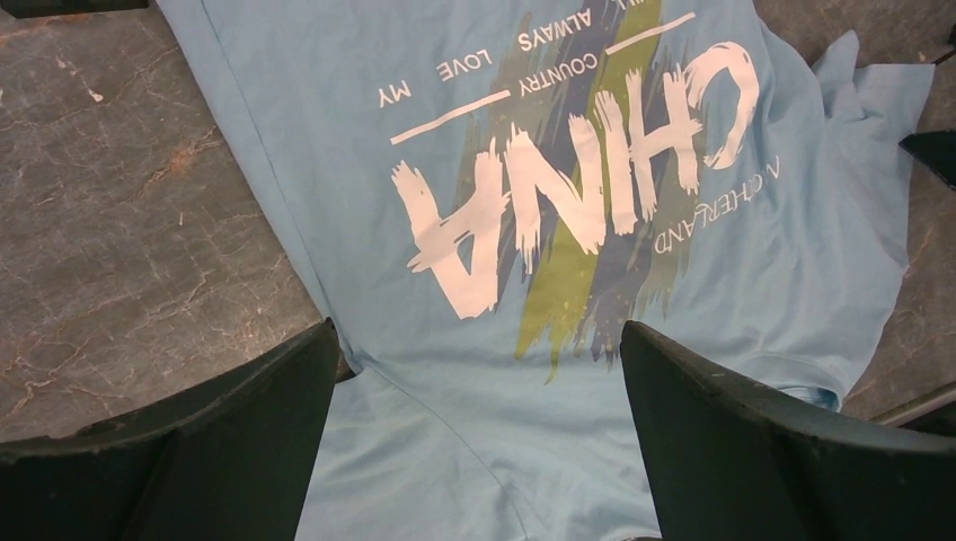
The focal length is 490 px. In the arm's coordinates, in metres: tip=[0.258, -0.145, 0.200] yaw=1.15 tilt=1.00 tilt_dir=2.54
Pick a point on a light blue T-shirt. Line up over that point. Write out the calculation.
Light blue T-shirt: at (542, 169)
Spot straight below the gripper: (406, 324)
Gap right in the picture ≈ 0.100 m
Gap up in the picture ≈ 0.114 m
Picture right, in the arm's axes = (cos(yaw), sin(yaw)) = (cos(1.15), sin(1.15)) = (0.408, 0.913)
Picture up, in the arm's axes = (-sin(yaw), cos(yaw)) = (-0.913, 0.408)
Move = gap right · picture right + gap up · picture up = 0.100 · (0.408, 0.913) + 0.114 · (-0.913, 0.408) = (-0.063, 0.138) m
Target = tip + move = (0.258, -0.145) + (-0.063, 0.138) = (0.195, -0.007) m
Length of the move = √((-0.063)² + 0.138²) = 0.152 m
Lined up already (within 0.02 m)? 0.152 ≥ 0.02, so no
